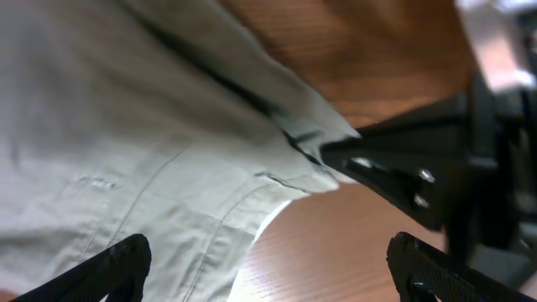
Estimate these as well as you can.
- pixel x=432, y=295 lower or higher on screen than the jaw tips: lower
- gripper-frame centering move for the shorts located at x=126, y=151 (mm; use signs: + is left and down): (+115, +23)
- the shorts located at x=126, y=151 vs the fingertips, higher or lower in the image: higher
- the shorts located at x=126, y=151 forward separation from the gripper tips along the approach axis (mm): 124
